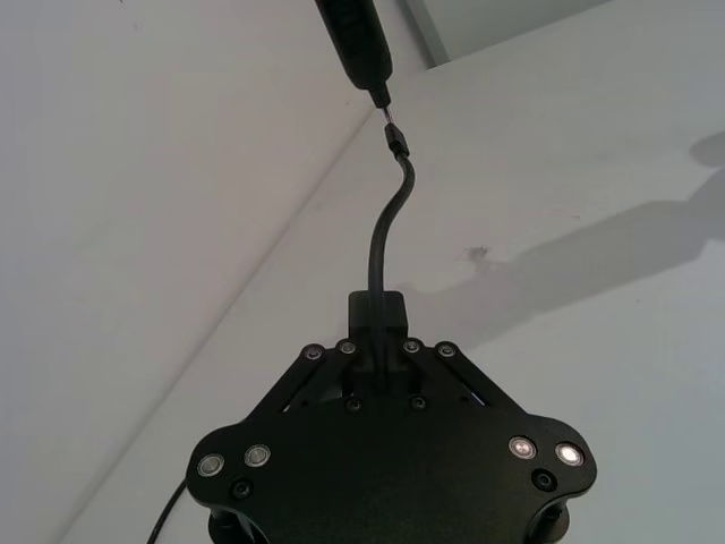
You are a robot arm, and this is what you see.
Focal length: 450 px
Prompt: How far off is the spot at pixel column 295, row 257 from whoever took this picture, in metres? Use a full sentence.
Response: The estimated depth of the spot at pixel column 295, row 257 from the camera is 0.571 metres.

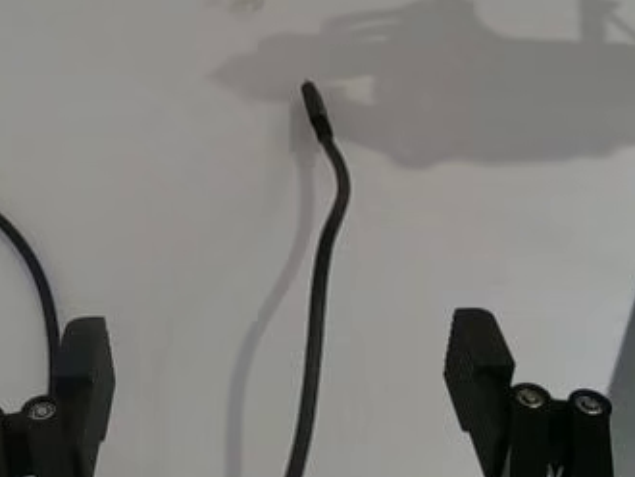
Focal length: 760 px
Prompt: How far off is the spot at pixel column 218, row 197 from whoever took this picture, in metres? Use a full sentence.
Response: The estimated depth of the spot at pixel column 218, row 197 from the camera is 0.346 metres.

